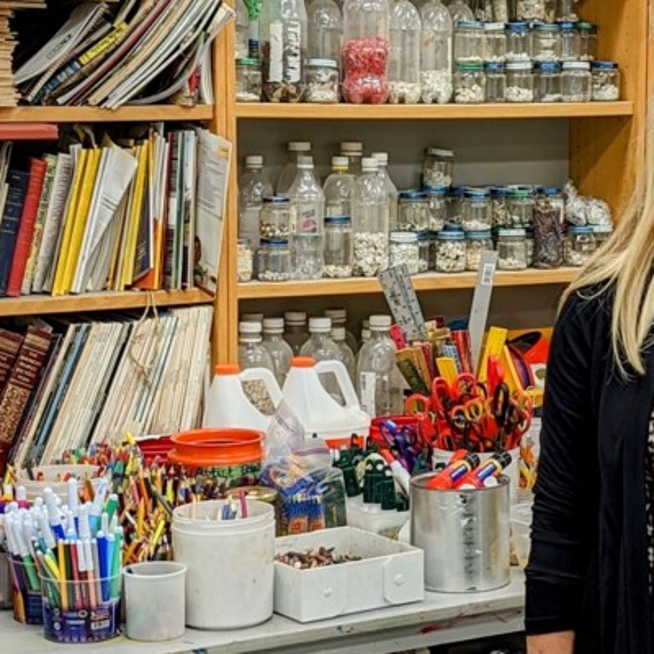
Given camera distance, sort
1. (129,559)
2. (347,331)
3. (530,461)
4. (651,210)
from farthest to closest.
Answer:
(347,331), (530,461), (129,559), (651,210)

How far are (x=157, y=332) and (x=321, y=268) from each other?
400 mm

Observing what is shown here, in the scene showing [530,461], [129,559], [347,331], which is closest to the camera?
[129,559]

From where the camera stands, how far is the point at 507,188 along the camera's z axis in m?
3.75

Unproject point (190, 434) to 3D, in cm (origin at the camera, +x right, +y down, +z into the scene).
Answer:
(-22, 17, 294)

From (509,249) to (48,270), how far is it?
38.8 inches

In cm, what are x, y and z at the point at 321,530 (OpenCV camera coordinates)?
(-1, 31, 278)

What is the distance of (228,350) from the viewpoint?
11.0 feet

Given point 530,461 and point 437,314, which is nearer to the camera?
point 530,461

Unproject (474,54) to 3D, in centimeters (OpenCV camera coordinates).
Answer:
(30, -56, 370)

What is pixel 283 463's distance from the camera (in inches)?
113

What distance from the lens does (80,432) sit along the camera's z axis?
10.8 ft

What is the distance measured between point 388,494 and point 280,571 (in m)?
0.30

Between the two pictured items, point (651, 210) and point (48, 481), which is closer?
point (651, 210)

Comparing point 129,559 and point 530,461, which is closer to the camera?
point 129,559

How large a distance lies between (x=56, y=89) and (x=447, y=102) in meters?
0.81

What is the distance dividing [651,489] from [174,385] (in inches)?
58.9

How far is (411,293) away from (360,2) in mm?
723

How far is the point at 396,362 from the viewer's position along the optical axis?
3266 millimetres

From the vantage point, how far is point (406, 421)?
9.53 ft

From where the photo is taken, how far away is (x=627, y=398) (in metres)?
1.98

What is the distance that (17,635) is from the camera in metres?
2.57

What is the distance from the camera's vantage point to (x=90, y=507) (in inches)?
104
